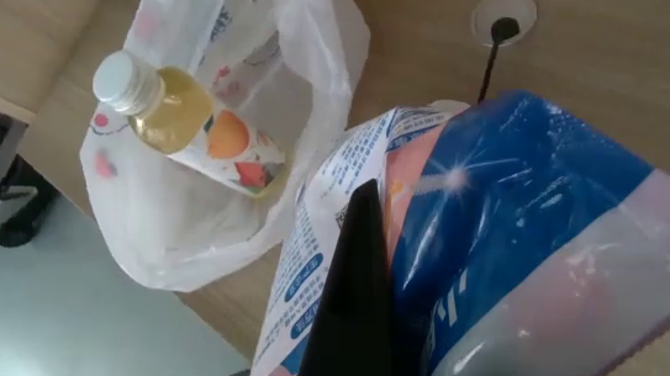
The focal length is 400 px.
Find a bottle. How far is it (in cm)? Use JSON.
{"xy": [181, 121], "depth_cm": 29.7}
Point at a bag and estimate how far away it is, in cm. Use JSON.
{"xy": [275, 51], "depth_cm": 43.1}
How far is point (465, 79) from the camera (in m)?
0.362
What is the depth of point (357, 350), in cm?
7.6
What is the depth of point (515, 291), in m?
0.064
